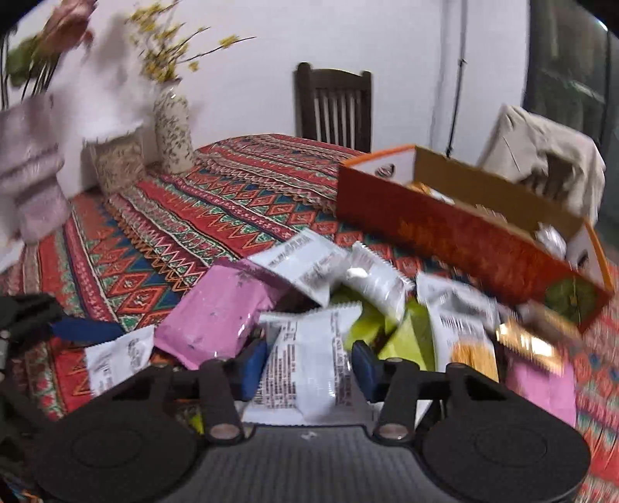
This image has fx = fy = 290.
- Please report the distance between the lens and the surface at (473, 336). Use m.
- 0.16 m
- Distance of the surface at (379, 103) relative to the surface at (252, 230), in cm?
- 105 cm
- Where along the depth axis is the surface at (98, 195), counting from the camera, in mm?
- 413 mm
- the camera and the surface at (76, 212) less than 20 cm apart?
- No
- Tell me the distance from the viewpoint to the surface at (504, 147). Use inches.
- 31 in
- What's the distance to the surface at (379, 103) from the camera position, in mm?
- 1016 mm
